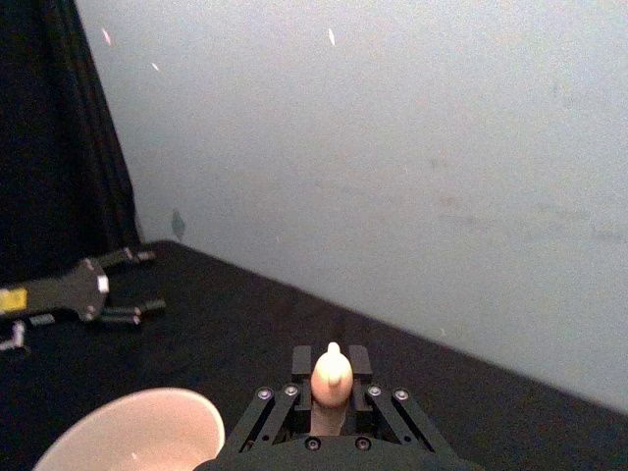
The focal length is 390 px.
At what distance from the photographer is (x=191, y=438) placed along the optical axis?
0.32 meters

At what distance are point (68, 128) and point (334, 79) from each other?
0.75 meters

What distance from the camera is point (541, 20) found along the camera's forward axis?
309mm

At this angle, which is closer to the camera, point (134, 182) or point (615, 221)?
point (615, 221)

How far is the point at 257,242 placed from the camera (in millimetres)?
680

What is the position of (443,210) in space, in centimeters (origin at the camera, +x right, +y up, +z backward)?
(14.3, 2.8, -42.1)

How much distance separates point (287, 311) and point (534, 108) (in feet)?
1.30

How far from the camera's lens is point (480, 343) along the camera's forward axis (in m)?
0.44

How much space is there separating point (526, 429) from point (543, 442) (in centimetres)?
1.5

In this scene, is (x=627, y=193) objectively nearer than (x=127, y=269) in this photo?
Yes

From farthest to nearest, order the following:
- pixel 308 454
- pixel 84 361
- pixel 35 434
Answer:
pixel 84 361 → pixel 35 434 → pixel 308 454

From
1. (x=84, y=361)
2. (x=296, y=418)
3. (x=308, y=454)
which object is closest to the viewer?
(x=308, y=454)

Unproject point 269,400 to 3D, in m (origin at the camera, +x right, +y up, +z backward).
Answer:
(-0.014, -0.055, -0.129)

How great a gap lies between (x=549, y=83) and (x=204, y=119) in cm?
52.7

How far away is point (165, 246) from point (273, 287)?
0.37 m

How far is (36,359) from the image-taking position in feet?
1.68

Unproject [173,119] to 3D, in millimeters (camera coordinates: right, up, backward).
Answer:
(-268, 225, -743)

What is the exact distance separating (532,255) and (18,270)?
102.1 centimetres

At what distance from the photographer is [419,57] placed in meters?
0.38

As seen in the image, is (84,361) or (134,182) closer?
(84,361)

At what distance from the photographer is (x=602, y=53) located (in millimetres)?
290

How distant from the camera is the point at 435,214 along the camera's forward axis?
1.408 ft

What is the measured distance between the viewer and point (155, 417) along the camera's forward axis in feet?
1.07
